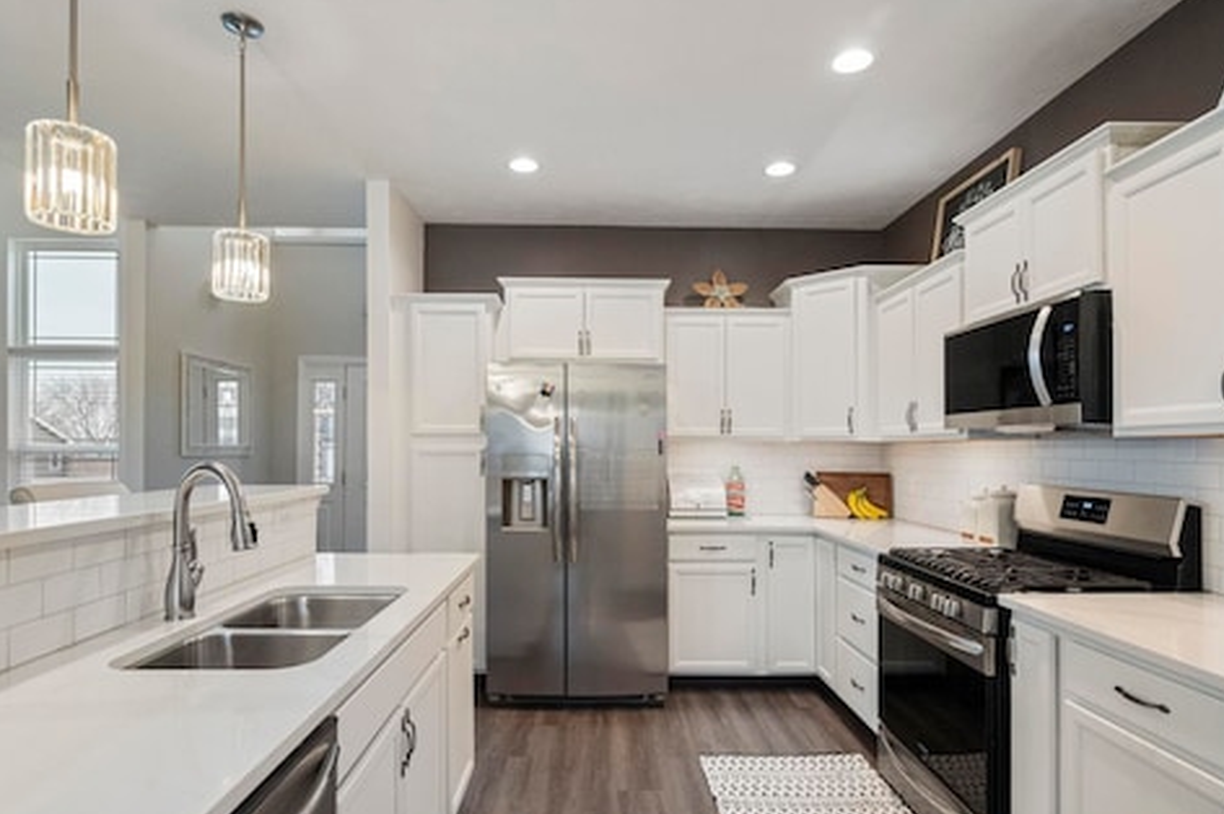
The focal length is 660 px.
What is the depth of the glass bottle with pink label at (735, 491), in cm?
406.2
